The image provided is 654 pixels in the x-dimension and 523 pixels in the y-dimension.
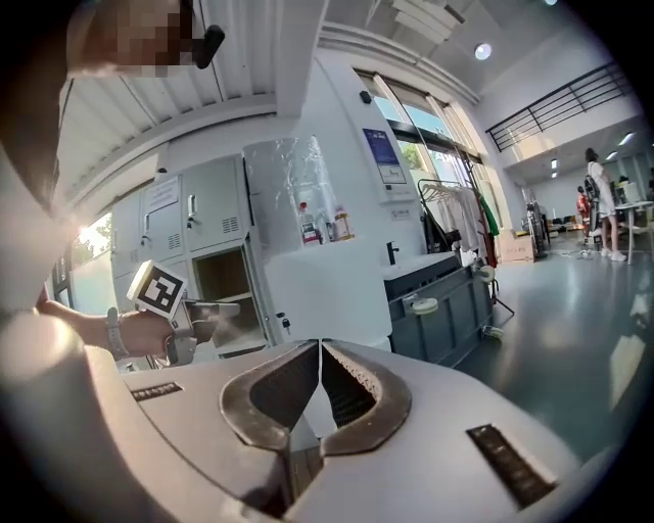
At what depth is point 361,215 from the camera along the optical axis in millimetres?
1224

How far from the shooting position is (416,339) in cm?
76.4

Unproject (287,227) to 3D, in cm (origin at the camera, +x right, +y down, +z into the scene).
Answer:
(-18.2, -17.5, 73.4)

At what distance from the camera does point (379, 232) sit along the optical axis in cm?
126.5

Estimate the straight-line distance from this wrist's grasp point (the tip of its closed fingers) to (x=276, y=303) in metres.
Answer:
0.527

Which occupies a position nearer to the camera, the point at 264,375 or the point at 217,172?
the point at 264,375

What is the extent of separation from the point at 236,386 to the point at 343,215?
700 millimetres

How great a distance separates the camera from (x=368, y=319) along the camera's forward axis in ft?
2.185

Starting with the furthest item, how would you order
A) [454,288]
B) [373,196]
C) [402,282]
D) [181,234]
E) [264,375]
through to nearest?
[373,196] > [454,288] > [402,282] > [181,234] > [264,375]

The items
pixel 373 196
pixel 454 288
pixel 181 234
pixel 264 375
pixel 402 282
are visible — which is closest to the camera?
pixel 264 375

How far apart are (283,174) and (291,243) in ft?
1.226

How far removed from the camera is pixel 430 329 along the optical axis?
2.585ft

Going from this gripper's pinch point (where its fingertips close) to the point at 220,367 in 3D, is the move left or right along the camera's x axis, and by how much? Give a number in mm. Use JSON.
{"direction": "left", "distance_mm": 48}

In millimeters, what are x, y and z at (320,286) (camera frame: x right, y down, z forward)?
(-19, 95, 625)

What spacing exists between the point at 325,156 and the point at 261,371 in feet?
4.766

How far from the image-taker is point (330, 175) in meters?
1.165

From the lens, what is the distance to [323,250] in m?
0.630

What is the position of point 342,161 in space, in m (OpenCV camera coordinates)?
(0.155, -0.875, 1.196)

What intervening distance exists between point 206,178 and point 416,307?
3.876 feet

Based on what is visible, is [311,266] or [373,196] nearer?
[311,266]

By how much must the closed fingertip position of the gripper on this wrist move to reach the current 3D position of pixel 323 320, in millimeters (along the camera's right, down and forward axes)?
(1, 185, 517)

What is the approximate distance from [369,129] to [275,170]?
4.214 ft

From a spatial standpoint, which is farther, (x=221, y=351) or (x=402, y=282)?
(x=402, y=282)

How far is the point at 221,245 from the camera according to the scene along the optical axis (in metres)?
0.592

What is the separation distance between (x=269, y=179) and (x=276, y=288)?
553mm

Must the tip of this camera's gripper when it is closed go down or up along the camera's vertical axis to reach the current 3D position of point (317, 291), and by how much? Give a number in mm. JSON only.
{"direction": "down", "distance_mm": 63}

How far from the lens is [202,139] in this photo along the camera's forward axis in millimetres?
921
